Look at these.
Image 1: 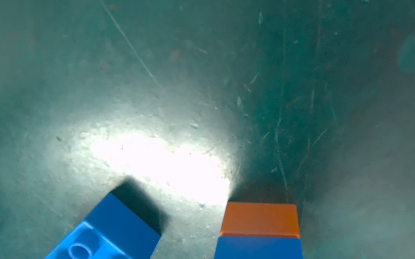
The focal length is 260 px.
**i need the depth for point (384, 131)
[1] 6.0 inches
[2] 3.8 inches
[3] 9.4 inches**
[2] 3.8 inches

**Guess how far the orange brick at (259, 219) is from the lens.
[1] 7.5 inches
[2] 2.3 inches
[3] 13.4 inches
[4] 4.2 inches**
[4] 4.2 inches

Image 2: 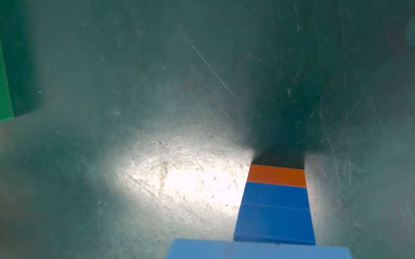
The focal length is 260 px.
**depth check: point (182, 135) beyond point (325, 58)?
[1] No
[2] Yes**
[2] Yes

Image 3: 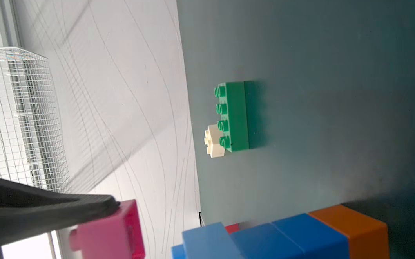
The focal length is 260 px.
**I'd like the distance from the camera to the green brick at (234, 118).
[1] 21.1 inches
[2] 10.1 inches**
[2] 10.1 inches

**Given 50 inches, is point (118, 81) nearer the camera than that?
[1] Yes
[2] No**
[1] Yes

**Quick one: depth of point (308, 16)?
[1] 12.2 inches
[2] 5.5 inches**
[2] 5.5 inches

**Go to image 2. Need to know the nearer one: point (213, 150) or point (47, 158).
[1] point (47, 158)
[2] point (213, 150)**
[2] point (213, 150)

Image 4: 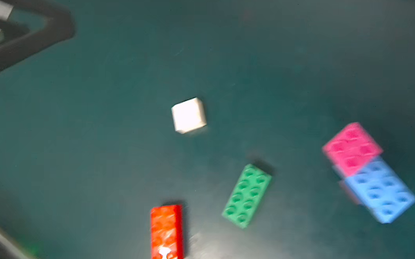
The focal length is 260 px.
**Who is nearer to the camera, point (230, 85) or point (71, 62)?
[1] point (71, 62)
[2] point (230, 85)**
[2] point (230, 85)

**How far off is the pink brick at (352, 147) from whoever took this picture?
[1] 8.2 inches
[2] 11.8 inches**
[1] 8.2 inches

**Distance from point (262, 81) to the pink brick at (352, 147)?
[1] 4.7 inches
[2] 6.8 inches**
[2] 6.8 inches

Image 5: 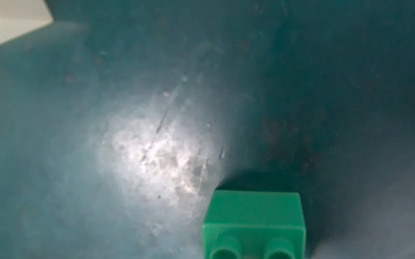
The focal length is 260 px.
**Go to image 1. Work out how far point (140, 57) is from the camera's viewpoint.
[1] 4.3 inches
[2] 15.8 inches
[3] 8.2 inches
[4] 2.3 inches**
[1] 4.3 inches

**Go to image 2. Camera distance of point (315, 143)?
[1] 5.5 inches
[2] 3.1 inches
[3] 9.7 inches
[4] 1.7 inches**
[1] 5.5 inches

